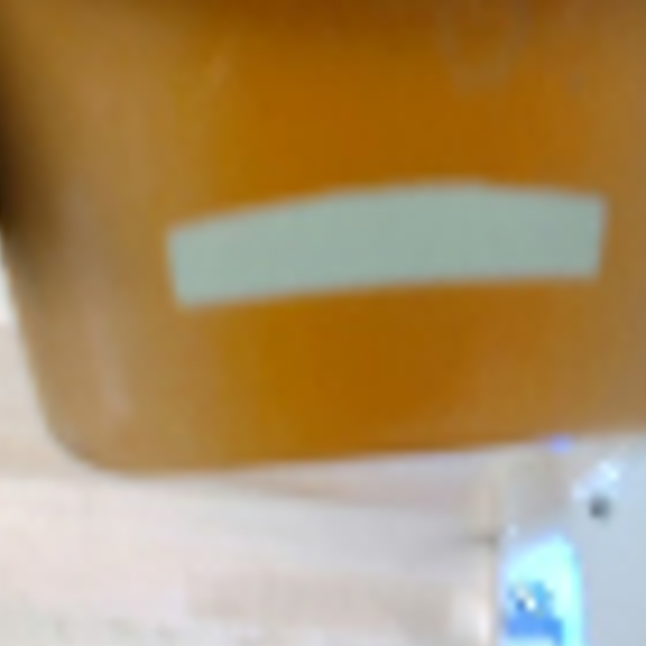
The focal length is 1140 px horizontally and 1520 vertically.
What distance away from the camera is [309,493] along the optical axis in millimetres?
523

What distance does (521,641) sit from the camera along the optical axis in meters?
0.495

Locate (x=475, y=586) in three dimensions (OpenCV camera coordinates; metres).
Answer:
(0.073, 0.095, 0.554)

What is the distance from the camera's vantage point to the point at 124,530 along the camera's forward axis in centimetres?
54.1

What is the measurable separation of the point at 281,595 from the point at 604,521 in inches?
6.78

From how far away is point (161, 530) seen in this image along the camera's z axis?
540 millimetres

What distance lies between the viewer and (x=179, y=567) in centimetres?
55.4

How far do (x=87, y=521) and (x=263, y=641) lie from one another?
0.105 meters

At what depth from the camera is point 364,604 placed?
56.6cm

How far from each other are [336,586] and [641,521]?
0.165 m

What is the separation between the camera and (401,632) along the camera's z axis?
1.892ft

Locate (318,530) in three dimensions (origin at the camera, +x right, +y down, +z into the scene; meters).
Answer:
(-0.002, 0.072, 0.536)

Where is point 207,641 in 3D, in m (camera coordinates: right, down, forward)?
(-0.058, 0.120, 0.584)

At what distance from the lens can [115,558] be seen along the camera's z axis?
0.552 m

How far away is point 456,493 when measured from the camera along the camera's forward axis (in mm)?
519
